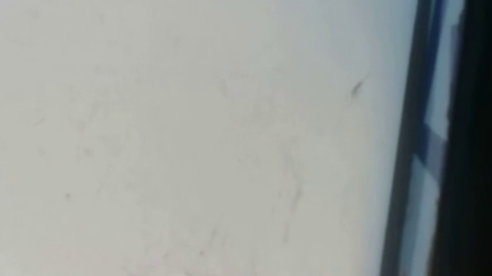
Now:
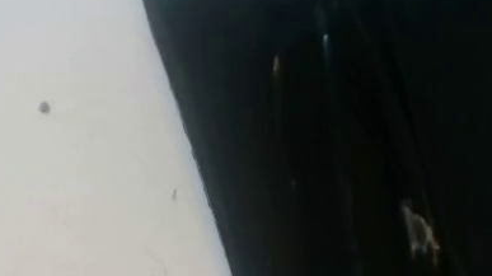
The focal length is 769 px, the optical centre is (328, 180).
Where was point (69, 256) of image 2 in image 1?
[174, 117]
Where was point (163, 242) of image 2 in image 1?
[314, 149]
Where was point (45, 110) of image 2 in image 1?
out of view
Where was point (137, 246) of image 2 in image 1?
[276, 140]
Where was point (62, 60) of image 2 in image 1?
out of view
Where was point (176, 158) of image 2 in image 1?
[380, 35]
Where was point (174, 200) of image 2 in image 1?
[354, 96]
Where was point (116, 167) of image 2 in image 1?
[290, 14]
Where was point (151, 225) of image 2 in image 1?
[307, 119]
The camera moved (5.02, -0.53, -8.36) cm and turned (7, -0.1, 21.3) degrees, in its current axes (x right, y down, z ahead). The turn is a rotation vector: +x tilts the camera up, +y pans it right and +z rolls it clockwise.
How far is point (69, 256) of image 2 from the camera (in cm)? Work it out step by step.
In image 1: (174, 117)
Lens distortion: small
Without the rotation = (174, 117) rotated by (-7, 0.1, -21.3) degrees = (180, 269)
Shift in x = 180 − 69 = 111 px
Pixels from centre = 180 − 328 = -148 px
Depth = (focal length × move right − pixels from centre × move ahead) ÷ shift = (769 × 5.02 − (-148) × (-8.36)) ÷ 111 = (3860.38 − 1237.28) ÷ 111 = 2623.1 ÷ 111 = 23.6 cm
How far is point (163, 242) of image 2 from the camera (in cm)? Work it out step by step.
In image 1: (314, 149)
Lens distortion: small
Without the rotation = (314, 149) rotated by (-7, 0.1, -21.3) degrees = (322, 248)
Shift in x = 322 − 163 = 159 px
Pixels from centre = 322 − 328 = -6 px
Depth = (focal length × move right − pixels from centre × move ahead) ÷ shift = (769 × 5.02 − (-6) × (-8.36)) ÷ 159 = (3860.38 − 50.16) ÷ 159 = 3810.22 ÷ 159 = 24.0 cm
